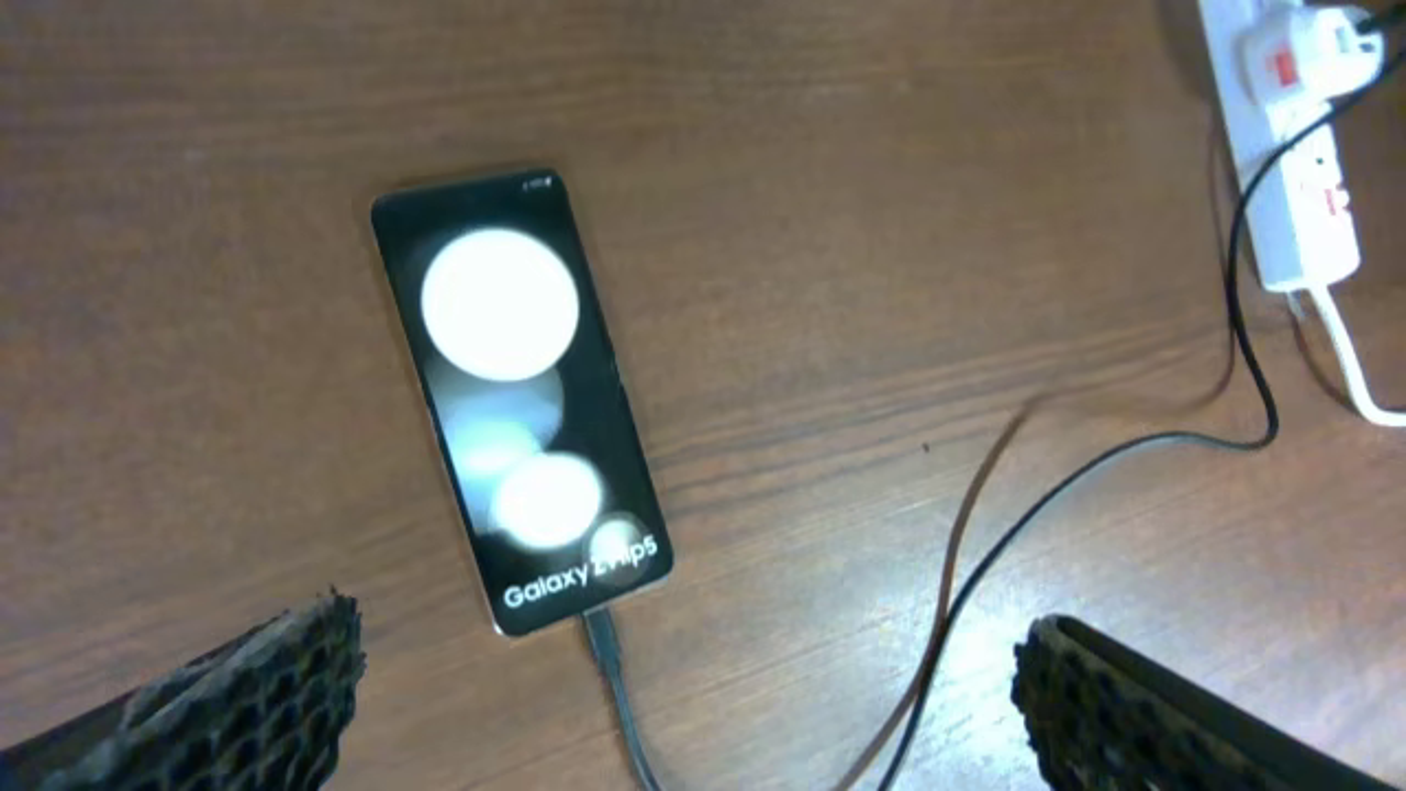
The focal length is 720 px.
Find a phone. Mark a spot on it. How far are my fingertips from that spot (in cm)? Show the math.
Where the fingertips would meet: pixel (697, 649), depth ≈ 9.5 cm
Phone: pixel (475, 238), depth ≈ 26.3 cm
Forward = object depth - fingertip depth = 26.3 - 9.5 = 16.8 cm
Right of the fingertips ≈ -8.4 cm
Down from the fingertips ≈ -9.2 cm
Distance = sqrt(forward^2 + right^2 + down^2) = sqrt(16.8^2 + (-8.4)^2 + (-9.2)^2) = 20.9 cm
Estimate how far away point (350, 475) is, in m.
0.25
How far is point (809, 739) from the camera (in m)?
0.30
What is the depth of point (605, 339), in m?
0.28
